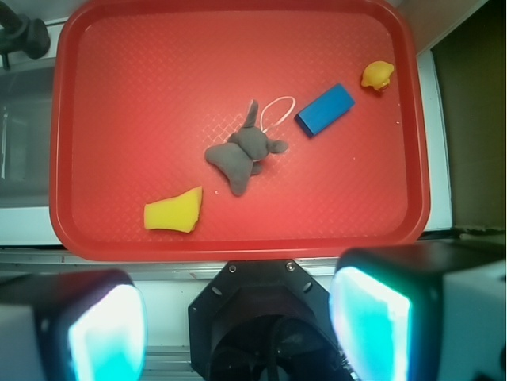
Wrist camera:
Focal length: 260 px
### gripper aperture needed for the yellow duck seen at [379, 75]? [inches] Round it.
1 inch

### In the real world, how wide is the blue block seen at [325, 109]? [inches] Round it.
1 inch

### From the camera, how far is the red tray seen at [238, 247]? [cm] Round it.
27 centimetres

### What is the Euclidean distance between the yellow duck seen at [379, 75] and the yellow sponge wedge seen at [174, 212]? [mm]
256 millimetres

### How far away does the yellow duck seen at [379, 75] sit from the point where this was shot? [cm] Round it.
27 centimetres

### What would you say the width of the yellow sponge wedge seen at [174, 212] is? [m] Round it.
0.04 metres

